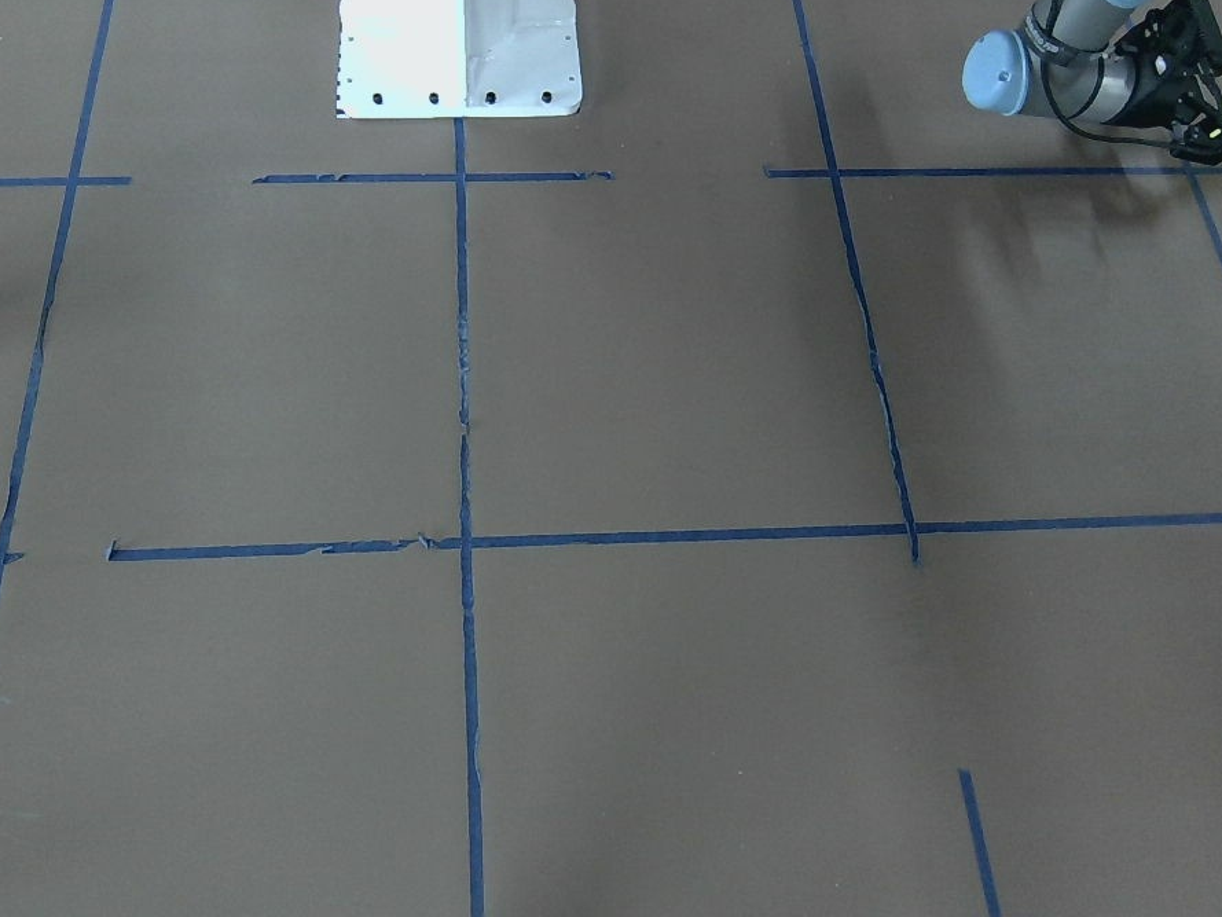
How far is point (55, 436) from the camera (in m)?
0.854
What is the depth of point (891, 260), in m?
0.980
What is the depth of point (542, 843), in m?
0.740
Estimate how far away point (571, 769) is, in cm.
75.9
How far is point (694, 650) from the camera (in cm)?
80.5
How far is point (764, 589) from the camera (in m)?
0.832
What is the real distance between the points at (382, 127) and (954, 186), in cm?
61.8
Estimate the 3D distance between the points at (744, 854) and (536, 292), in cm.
53.5
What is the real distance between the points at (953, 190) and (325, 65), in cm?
69.8
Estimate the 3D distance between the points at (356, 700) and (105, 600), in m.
0.233
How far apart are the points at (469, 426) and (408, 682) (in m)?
0.237
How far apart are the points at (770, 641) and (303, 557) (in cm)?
40.8
